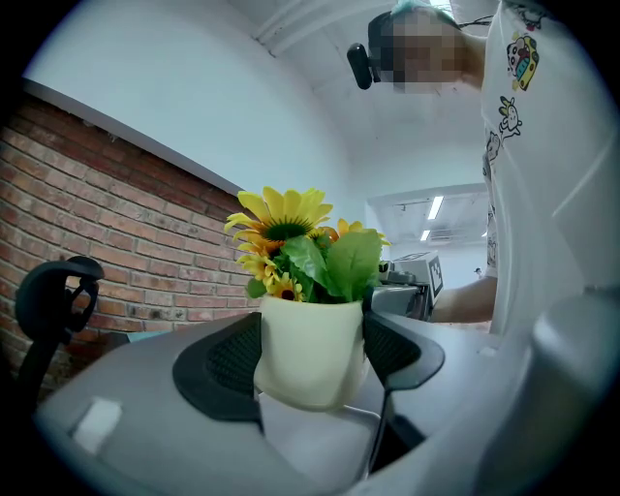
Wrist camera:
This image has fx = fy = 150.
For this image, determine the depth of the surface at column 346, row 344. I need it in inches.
3.7 in.
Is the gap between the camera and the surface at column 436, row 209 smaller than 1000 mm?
No.
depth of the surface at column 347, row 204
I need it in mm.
1661 mm.
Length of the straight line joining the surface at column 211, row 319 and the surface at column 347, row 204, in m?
1.632 m.
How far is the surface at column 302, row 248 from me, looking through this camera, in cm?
10.5 cm.
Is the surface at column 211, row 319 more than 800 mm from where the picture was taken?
No.
